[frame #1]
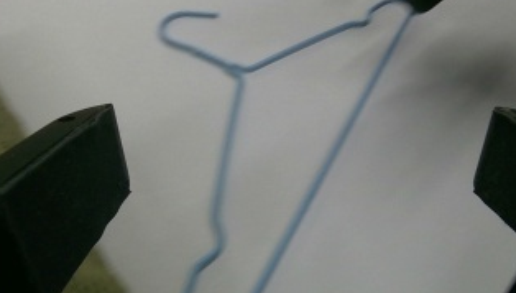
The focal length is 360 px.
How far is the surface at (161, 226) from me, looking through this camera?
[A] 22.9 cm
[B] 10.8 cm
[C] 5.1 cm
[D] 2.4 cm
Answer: [A]
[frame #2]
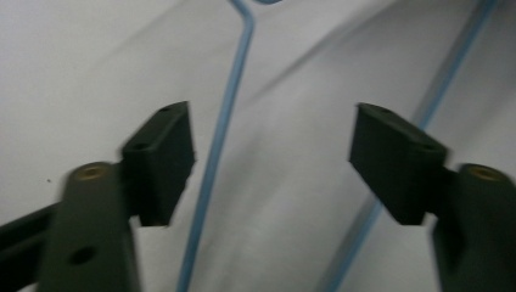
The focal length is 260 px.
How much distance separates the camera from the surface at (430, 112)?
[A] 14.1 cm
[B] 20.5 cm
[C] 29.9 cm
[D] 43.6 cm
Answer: [A]
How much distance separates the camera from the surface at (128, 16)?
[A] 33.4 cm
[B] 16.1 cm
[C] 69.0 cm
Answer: [B]
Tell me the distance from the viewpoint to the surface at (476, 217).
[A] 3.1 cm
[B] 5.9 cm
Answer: [B]
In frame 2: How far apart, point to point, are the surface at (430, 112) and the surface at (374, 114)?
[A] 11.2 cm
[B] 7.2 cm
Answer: [B]
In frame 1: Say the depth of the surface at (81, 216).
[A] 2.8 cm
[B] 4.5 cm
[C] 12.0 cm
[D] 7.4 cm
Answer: [D]
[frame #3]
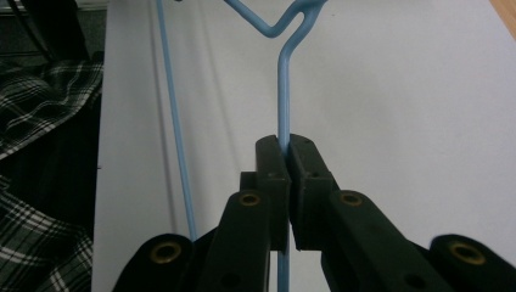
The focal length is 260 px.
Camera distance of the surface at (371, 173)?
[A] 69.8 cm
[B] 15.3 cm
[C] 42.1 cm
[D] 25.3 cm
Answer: [D]
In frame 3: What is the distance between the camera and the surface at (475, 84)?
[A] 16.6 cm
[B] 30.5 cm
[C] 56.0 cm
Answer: [B]
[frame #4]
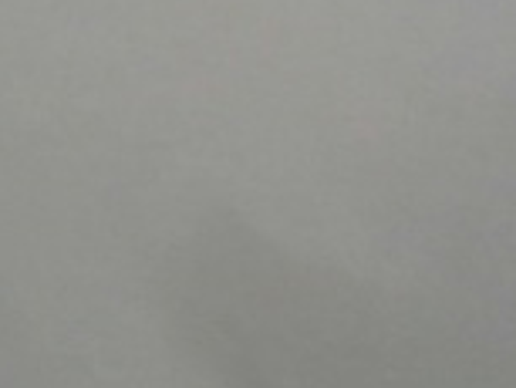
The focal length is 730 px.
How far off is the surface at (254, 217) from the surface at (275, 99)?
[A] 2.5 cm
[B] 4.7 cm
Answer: [B]
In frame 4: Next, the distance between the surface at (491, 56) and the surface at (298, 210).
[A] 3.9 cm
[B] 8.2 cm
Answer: [B]
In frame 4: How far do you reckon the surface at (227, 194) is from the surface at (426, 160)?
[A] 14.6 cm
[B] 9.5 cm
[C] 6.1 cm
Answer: [C]
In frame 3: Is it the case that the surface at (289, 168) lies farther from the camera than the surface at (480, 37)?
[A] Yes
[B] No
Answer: [B]
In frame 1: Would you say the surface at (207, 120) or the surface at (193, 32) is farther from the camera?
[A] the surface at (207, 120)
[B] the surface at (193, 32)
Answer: [B]
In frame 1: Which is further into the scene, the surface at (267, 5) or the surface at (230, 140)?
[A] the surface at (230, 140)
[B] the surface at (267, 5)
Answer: [B]
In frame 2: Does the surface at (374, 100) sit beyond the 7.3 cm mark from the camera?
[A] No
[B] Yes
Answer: [B]
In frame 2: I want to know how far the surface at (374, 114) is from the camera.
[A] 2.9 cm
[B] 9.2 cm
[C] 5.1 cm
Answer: [B]
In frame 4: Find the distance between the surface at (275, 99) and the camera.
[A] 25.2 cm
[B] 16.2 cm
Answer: [A]
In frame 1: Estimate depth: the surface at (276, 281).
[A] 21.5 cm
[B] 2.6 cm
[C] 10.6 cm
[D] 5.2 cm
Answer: [A]
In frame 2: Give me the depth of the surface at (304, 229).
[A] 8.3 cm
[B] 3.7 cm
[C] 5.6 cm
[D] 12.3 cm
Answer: [D]
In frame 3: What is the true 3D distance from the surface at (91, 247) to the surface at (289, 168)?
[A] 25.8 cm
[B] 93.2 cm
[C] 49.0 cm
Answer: [A]
